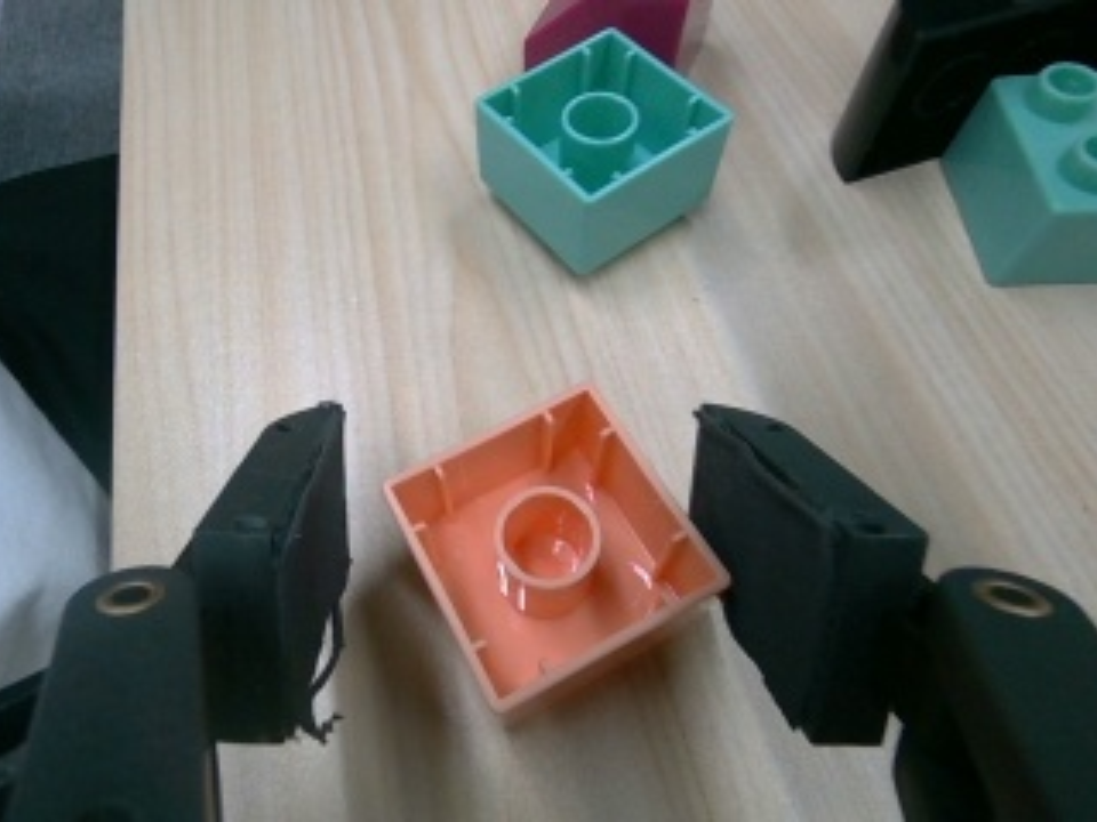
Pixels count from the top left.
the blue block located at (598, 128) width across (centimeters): 4
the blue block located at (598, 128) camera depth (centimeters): 14
